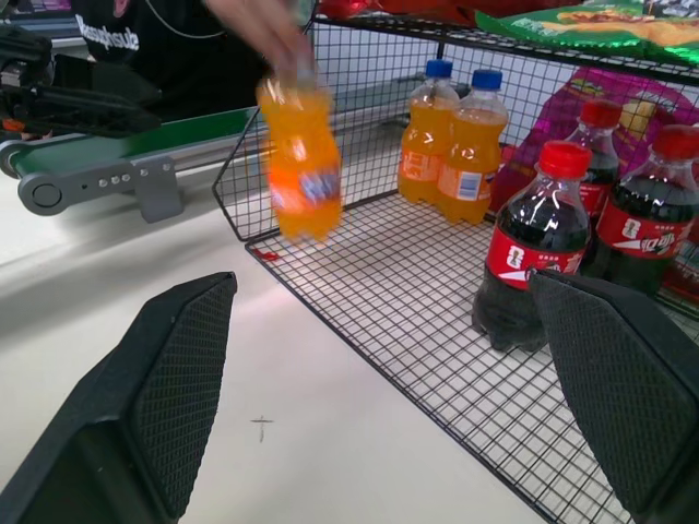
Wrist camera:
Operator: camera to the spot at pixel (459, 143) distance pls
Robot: 439mm.
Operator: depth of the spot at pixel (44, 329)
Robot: 328mm.
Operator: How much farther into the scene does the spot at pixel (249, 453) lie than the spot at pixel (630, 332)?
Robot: 183mm.
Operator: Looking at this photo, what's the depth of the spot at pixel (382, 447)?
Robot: 259mm.
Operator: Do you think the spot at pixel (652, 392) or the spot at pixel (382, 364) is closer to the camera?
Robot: The spot at pixel (652, 392).
